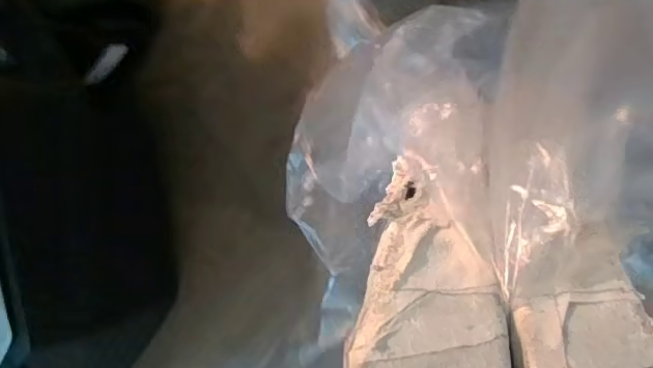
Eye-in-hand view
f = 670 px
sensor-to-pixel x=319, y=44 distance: 58.0 centimetres.
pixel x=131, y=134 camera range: 60.4 centimetres.
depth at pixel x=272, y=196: 63.2 centimetres.
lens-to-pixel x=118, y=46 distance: 60.1 centimetres.
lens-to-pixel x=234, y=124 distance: 63.5 centimetres.
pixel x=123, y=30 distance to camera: 59.4 centimetres.
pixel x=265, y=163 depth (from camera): 62.6 centimetres.
